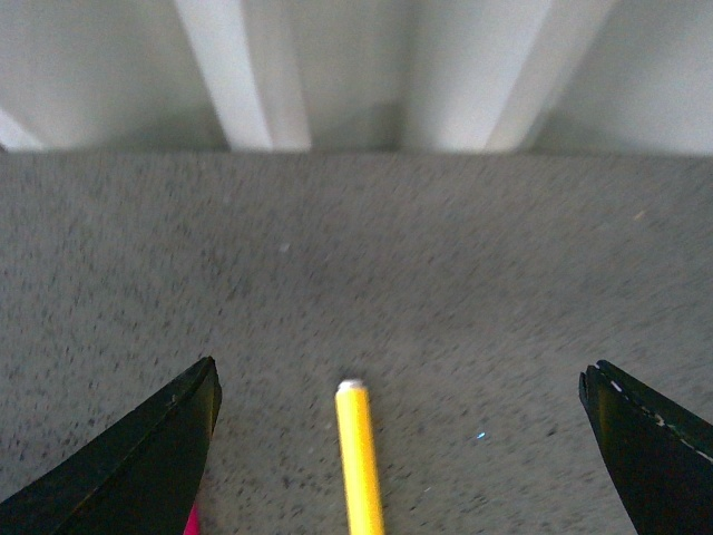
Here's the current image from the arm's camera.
[INFO] the yellow marker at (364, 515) from fingertips, gripper axes: left: 4 millimeters, down: 135 millimeters, forward: 48 millimeters
